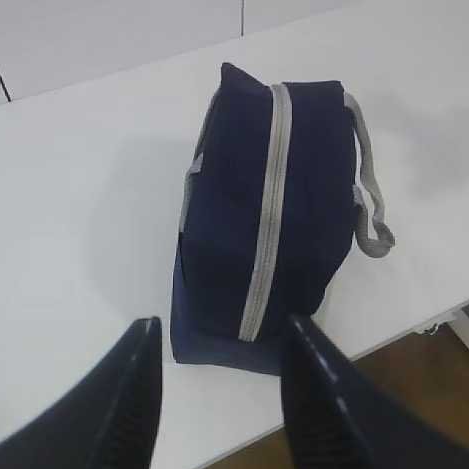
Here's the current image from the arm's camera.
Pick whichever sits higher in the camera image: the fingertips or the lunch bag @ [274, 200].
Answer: In the camera image, the lunch bag @ [274, 200] appears higher than the fingertips.
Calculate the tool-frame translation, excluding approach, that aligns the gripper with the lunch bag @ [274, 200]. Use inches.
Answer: Move 1.6 inches right and 1.6 inches down.
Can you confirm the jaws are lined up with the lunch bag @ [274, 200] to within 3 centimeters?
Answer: Nope.
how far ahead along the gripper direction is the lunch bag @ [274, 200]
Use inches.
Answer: 9.4 inches along the approach axis.
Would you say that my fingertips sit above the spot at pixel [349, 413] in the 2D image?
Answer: Yep.
